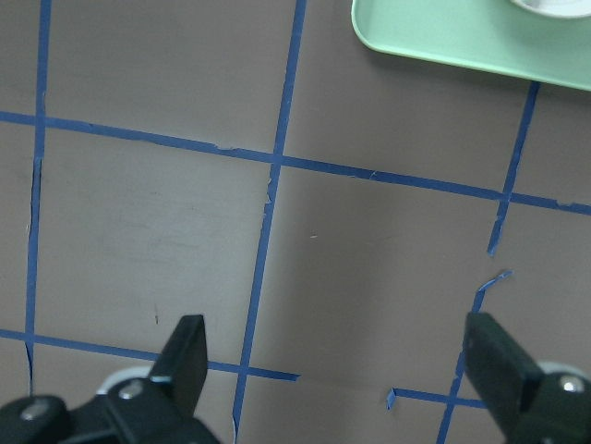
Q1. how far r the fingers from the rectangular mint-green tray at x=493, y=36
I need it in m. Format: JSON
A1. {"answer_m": 0.368}

